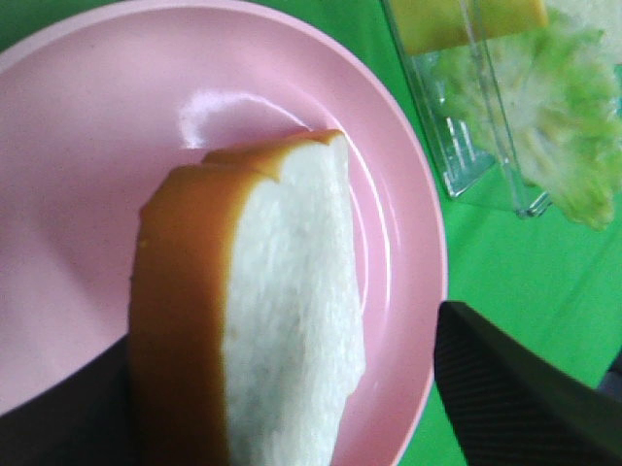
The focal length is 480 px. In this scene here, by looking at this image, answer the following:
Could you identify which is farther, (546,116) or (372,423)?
(372,423)

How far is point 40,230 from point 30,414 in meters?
0.09

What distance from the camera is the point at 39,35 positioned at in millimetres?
121

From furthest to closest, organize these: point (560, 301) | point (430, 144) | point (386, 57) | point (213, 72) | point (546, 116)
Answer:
1. point (560, 301)
2. point (430, 144)
3. point (386, 57)
4. point (546, 116)
5. point (213, 72)

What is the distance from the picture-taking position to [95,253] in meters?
0.15

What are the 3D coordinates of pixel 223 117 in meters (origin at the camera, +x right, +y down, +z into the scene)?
(-0.032, -0.035, 0.179)

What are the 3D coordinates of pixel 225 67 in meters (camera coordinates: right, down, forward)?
(-0.030, -0.052, 0.173)

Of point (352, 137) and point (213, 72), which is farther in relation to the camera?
point (352, 137)

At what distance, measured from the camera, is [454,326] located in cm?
10.6

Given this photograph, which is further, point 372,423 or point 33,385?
point 372,423

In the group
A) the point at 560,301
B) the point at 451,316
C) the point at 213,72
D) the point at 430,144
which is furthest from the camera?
the point at 560,301

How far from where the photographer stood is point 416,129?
26.0 cm

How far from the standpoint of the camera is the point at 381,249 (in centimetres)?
23.0

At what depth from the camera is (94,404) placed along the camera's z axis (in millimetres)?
75

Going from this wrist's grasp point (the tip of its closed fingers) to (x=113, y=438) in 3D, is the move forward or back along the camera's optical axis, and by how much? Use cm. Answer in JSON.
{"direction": "back", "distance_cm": 4.2}

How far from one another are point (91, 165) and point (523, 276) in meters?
0.28

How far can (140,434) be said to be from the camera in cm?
8.7

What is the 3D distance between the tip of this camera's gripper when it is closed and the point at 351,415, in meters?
0.12

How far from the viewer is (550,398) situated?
0.08 m

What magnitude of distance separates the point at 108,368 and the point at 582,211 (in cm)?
18.8

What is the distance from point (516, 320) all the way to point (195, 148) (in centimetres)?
25.5

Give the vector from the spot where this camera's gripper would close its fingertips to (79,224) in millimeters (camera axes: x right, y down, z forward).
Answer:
(-72, -28, 31)

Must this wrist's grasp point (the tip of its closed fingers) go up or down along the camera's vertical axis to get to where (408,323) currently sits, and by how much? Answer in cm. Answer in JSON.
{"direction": "down", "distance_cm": 2.2}

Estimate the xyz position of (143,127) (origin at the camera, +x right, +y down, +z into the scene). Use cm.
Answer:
(-5.5, -2.8, 16.1)

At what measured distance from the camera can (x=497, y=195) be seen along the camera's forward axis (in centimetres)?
25.3

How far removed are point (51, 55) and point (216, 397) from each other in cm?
10.3
